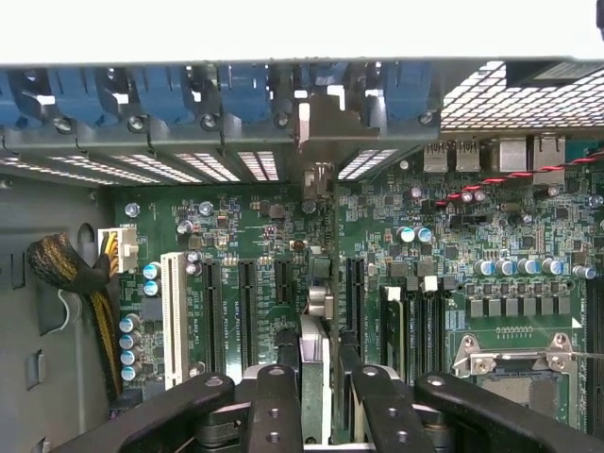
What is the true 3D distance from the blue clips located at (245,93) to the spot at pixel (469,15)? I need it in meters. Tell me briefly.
Approximately 0.051 m.
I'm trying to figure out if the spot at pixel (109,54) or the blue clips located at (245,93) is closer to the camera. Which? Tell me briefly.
Pretty sure it's the spot at pixel (109,54).
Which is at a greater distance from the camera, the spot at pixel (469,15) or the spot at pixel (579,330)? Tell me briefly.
The spot at pixel (579,330), it's more distant.
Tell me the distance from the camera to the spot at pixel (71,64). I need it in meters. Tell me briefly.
0.063 m, roughly.
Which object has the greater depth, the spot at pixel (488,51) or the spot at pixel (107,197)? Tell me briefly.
It's the spot at pixel (107,197).
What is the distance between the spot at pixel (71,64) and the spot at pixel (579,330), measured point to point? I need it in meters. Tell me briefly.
It comes to 0.274 m.
